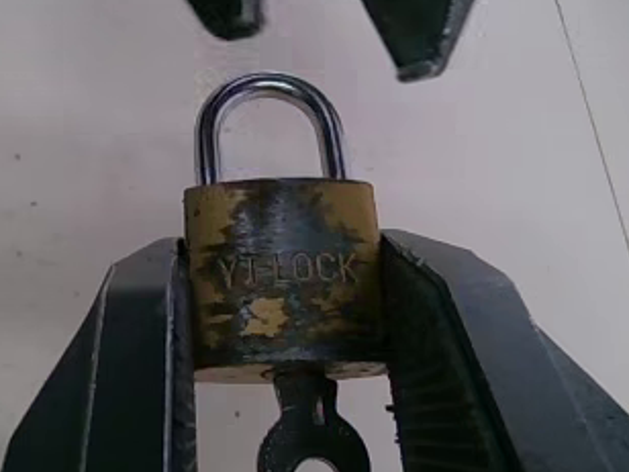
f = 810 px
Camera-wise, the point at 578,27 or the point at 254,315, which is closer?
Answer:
point at 254,315
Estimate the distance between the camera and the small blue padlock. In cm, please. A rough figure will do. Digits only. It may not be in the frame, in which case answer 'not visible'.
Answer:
not visible
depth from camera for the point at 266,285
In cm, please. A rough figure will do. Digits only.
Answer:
9
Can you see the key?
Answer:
yes
